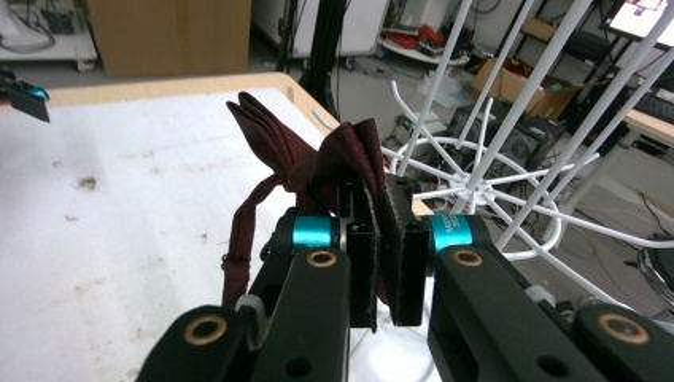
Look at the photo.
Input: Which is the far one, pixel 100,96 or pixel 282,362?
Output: Pixel 100,96, by depth.
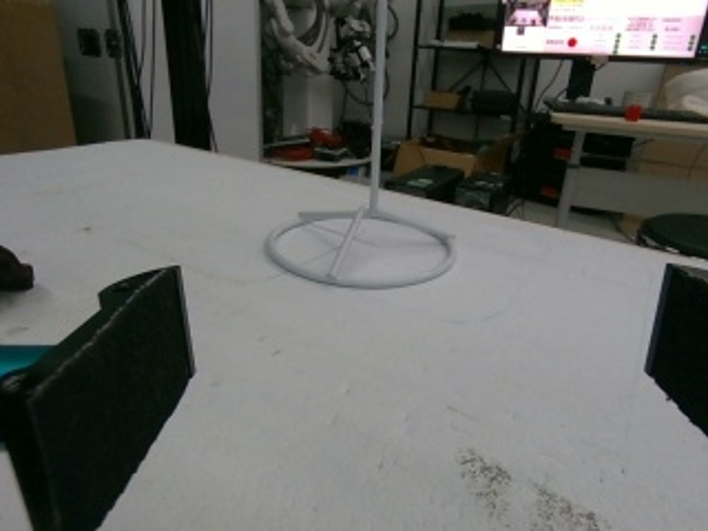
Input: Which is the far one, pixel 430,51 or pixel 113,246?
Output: Pixel 430,51, by depth.
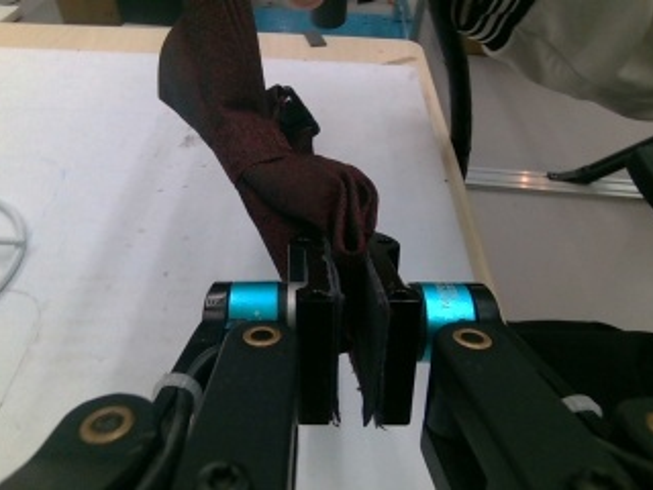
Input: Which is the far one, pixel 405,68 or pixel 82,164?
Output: Pixel 405,68, by depth.
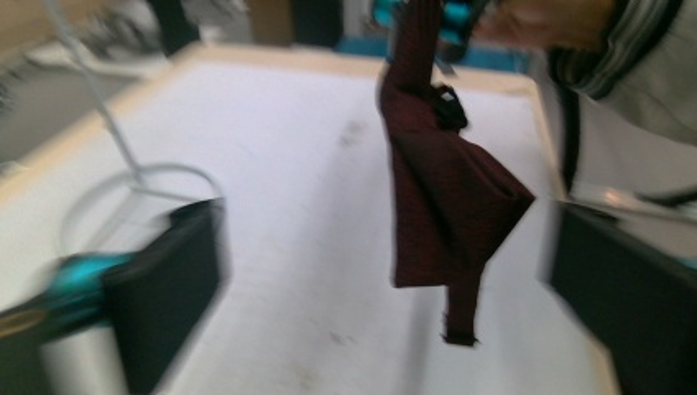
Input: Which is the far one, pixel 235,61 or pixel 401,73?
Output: Pixel 235,61, by depth.
